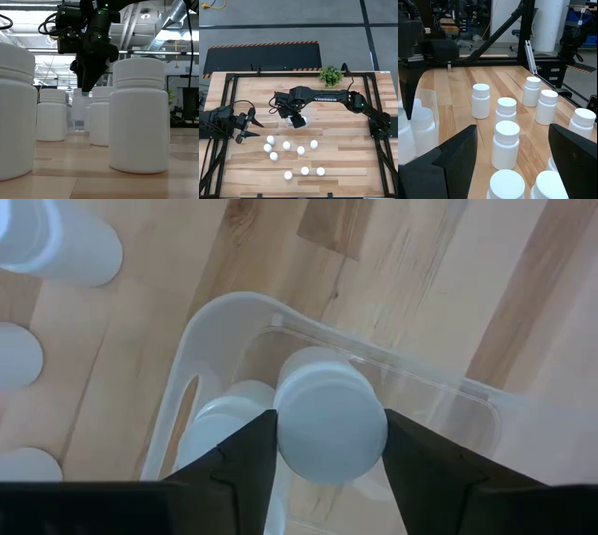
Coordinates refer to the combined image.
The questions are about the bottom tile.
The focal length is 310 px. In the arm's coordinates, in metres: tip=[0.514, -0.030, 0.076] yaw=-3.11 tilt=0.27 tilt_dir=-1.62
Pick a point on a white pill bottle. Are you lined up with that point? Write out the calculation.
White pill bottle: at (329, 424)
Spot straight below the gripper: (328, 422)
Error right in the image ≈ -0.001 m
Error up in the image ≈ 0.002 m
Image right, in the arm's axes = (cos(yaw), sin(yaw)) = (cos(-3.11), sin(-3.11)) = (-1.000, -0.032)
Image up, in the arm's axes = (-sin(yaw), cos(yaw)) = (0.032, -1.000)
Move = error right × image right + error up × image up = -0.001 × (-1.000, -0.032) + 0.002 × (0.032, -1.000) = (0.001, -0.002) m
New position = tip + move = (0.514, -0.030) + (0.001, -0.002) = (0.515, -0.032) m
Length of the move = √(0.001² + (-0.002)²) = 0.002 m
Lined up (within 0.02 m)? 0.002 < 0.02, so yes
